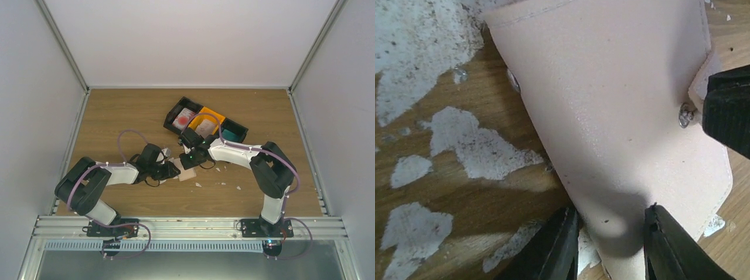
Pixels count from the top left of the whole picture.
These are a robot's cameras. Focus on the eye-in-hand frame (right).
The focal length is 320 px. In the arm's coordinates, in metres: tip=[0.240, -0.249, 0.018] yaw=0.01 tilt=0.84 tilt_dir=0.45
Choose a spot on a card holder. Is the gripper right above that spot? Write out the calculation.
Card holder: at (609, 61)
Going straight down, the gripper lands at: (610, 225)
Gap right in the image ≈ -0.007 m
Gap up in the image ≈ 0.048 m
Image right, in the arm's axes = (cos(yaw), sin(yaw)) = (cos(0.01), sin(0.01)) = (1.000, 0.010)
Image up, in the arm's axes = (-sin(yaw), cos(yaw)) = (-0.010, 1.000)
Move = gap right * image right + gap up * image up = -0.007 * (1.000, 0.010) + 0.048 * (-0.010, 1.000) = (-0.007, 0.048) m
New position = tip + move = (0.240, -0.249) + (-0.007, 0.048) = (0.233, -0.201) m
Distance to move = sqrt((-0.007)^2 + 0.048^2) = 0.049 m
Lined up (within 0.02 m)? 0.049 >= 0.02, so no
